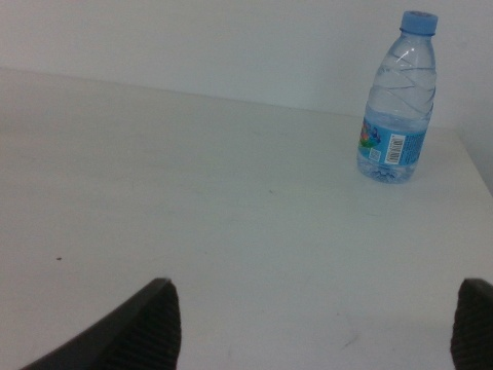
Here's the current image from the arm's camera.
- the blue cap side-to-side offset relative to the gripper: right: 0.102 m
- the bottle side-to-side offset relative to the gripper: right: 0.093 m
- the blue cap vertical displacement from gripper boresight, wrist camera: up: 0.060 m
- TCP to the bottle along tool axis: 0.346 m
